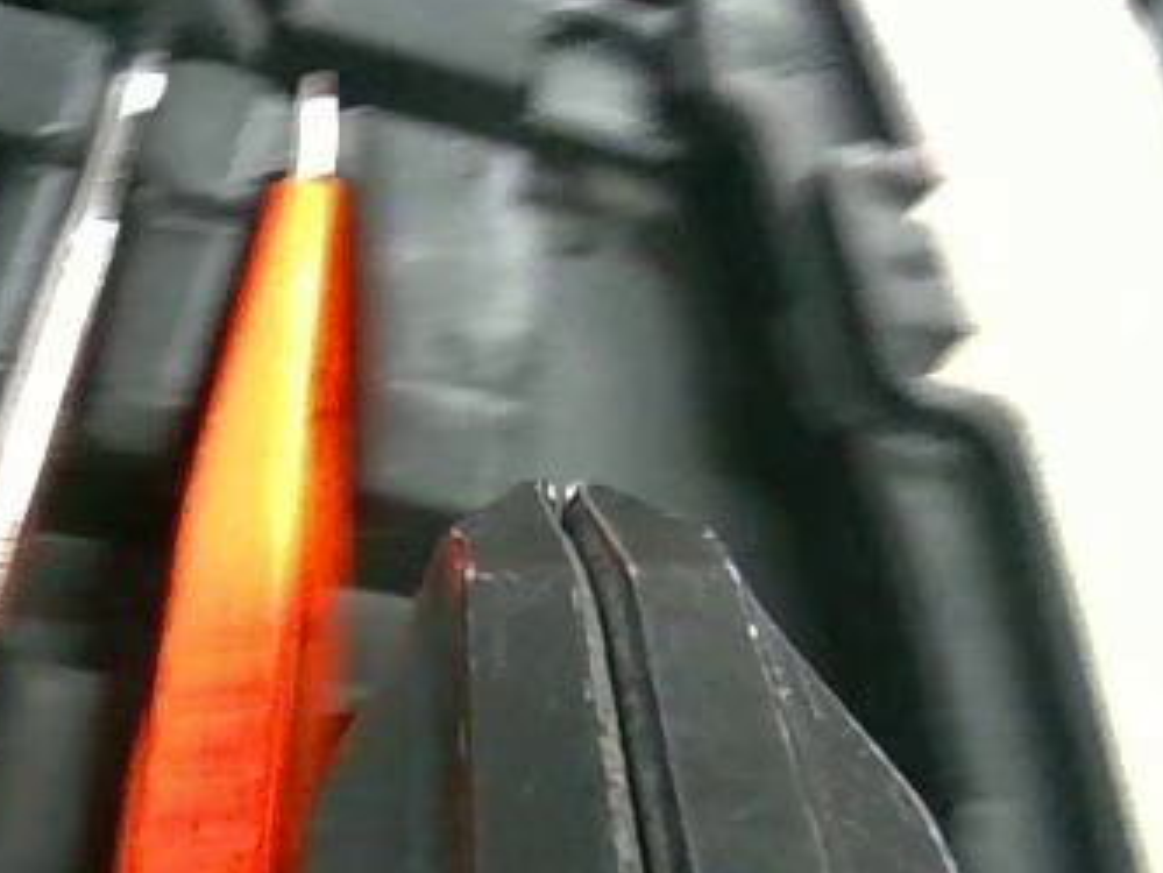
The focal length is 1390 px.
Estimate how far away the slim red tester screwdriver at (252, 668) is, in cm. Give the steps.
Physical span: about 1.4 cm
Edges: (156, 653), (336, 681)
Span in the image = sqrt((336 - 156)^2 + (681 - 653)^2) = 182 px
Depth = focal length * physical span / span in the image = 1390 * 1.4 / 182 = 10.7 cm
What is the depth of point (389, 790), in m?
0.07
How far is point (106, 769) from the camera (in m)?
0.10
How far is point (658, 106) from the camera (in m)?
0.19
